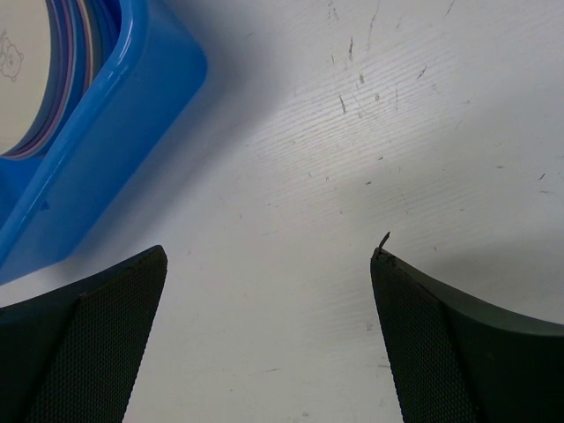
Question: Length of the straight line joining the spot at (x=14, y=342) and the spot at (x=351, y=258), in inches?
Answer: The real-world distance between the spot at (x=14, y=342) and the spot at (x=351, y=258) is approximately 10.2 inches.

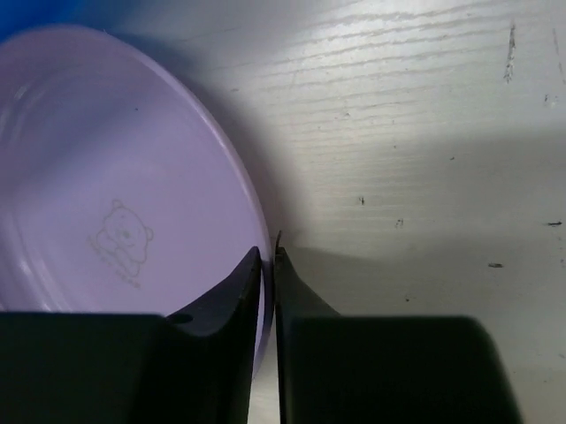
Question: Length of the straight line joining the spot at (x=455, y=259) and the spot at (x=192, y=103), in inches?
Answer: The real-world distance between the spot at (x=455, y=259) and the spot at (x=192, y=103) is approximately 4.7 inches.

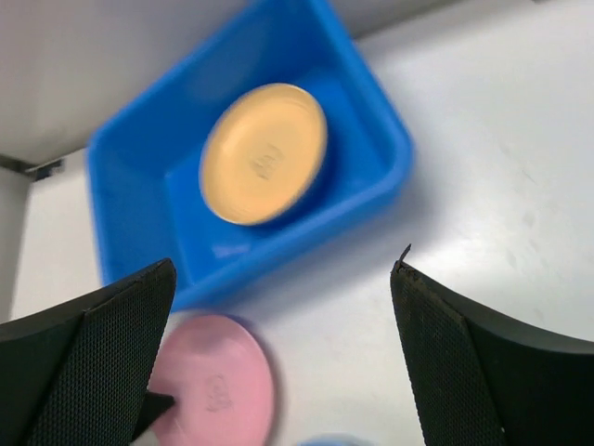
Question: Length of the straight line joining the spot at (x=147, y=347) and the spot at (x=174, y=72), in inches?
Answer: The real-world distance between the spot at (x=147, y=347) and the spot at (x=174, y=72) is approximately 17.7 inches.

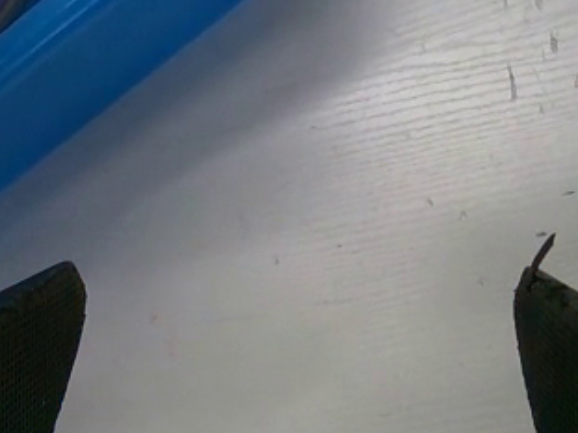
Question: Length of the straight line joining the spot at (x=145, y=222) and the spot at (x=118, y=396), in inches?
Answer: The real-world distance between the spot at (x=145, y=222) and the spot at (x=118, y=396) is approximately 3.7 inches.

